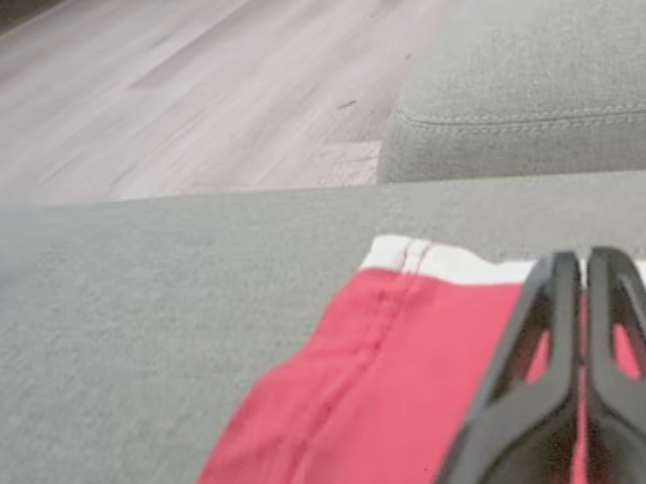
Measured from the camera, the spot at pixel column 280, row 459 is 177 mm away.
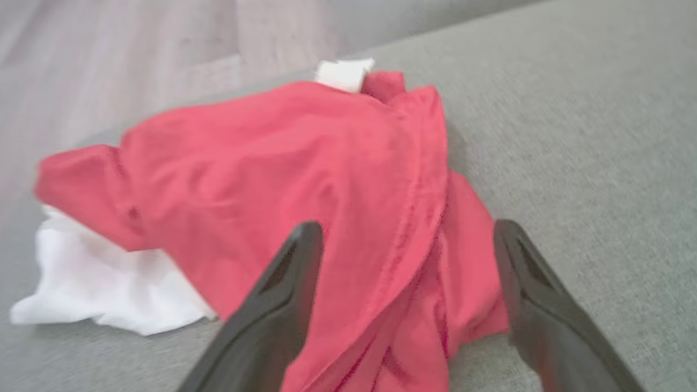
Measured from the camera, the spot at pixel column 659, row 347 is 155 mm away.
